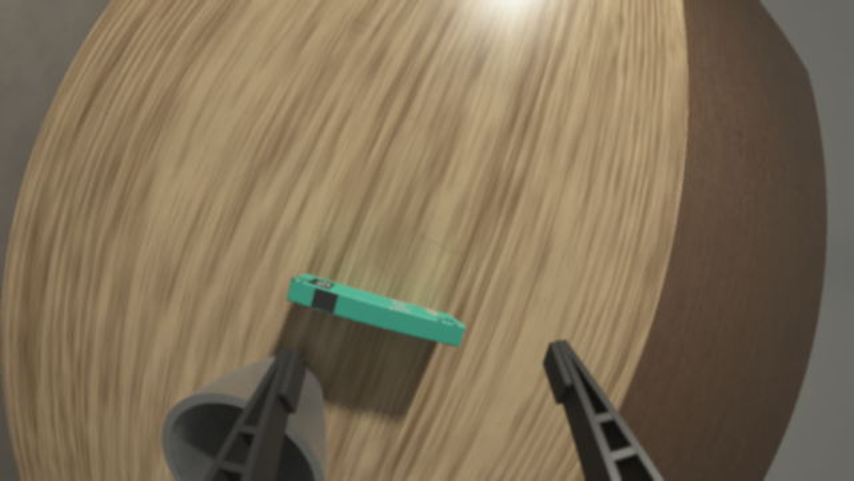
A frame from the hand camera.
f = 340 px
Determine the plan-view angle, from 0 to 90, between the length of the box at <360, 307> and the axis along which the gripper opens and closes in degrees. 18
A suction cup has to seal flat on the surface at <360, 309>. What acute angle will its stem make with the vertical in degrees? 1
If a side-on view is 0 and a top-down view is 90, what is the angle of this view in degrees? 80
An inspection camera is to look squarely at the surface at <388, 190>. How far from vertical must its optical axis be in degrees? 0
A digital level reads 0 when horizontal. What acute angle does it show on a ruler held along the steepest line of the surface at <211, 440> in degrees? 83
